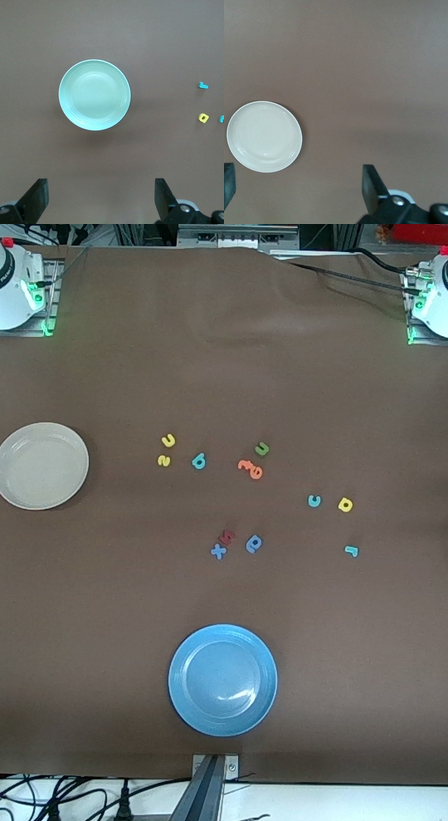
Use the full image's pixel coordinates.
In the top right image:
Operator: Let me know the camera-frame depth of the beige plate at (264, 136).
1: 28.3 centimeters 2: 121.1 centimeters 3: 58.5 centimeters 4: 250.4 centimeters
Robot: 3
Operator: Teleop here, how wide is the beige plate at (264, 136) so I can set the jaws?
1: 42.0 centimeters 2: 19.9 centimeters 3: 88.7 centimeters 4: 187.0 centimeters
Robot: 2
